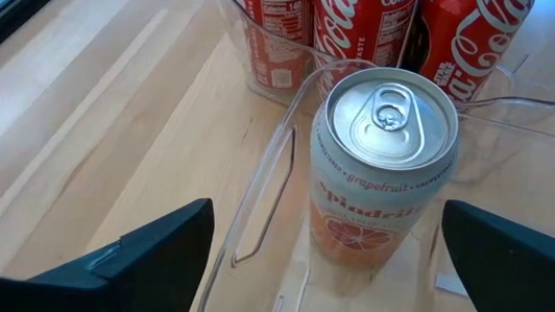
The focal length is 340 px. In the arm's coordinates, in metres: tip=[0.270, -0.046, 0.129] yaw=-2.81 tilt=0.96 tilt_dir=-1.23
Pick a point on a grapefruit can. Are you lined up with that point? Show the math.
Grapefruit can: pixel (383, 164)
Going straight down, the gripper lands at: (307, 304)
Gap right in the picture: about 0.027 m
Gap up in the picture: about 0.024 m
Picture right, in the arm's axes = (cos(yaw), sin(yaw)) = (cos(-2.81), sin(-2.81)) = (-0.946, -0.326)
Picture up, in the arm's axes = (-sin(yaw), cos(yaw)) = (0.326, -0.946)
Move = gap right * picture right + gap up * picture up = 0.027 * (-0.946, -0.326) + 0.024 * (0.326, -0.946) = (-0.018, -0.032) m
Goal = tip + move = (0.270, -0.046) + (-0.018, -0.032) = (0.252, -0.078) m
Distance to move = sqrt((-0.018)^2 + (-0.032)^2) = 0.037 m
Lined up (within 0.02 m)? 0.037 >= 0.02, so no
